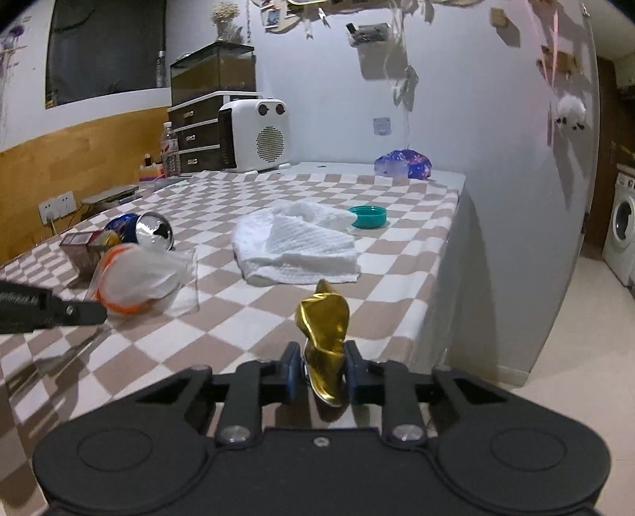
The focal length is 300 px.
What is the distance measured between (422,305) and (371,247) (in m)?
0.122

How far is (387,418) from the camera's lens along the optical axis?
0.204ft

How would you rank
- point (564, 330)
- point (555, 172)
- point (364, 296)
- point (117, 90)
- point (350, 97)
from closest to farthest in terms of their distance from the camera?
point (364, 296)
point (555, 172)
point (350, 97)
point (117, 90)
point (564, 330)

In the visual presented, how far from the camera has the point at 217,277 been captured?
0.890 ft

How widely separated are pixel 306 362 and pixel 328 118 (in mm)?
977

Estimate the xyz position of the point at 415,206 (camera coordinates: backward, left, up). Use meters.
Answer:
(-0.431, -0.140, 0.106)

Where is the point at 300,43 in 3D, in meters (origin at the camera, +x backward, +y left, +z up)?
(-0.809, 0.085, 0.824)

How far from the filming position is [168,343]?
0.185 m

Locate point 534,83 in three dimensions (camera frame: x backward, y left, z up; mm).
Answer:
(-532, -587, 536)

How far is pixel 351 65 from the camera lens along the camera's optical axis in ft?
2.559

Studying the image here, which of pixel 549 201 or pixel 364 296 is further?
pixel 549 201

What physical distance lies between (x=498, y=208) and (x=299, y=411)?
876mm

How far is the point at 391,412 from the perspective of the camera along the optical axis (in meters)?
0.065

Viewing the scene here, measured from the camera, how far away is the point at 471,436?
5.1cm

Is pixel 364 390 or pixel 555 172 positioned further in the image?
pixel 555 172

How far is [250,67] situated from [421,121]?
681 millimetres

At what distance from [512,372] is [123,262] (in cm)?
124.0

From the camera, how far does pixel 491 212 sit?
0.784m

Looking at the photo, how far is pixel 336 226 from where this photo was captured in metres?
0.318

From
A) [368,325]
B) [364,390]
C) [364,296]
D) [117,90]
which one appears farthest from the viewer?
[117,90]

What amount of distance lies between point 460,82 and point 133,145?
4.359 ft

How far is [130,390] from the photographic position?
0.474 ft

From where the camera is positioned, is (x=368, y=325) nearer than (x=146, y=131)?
Yes
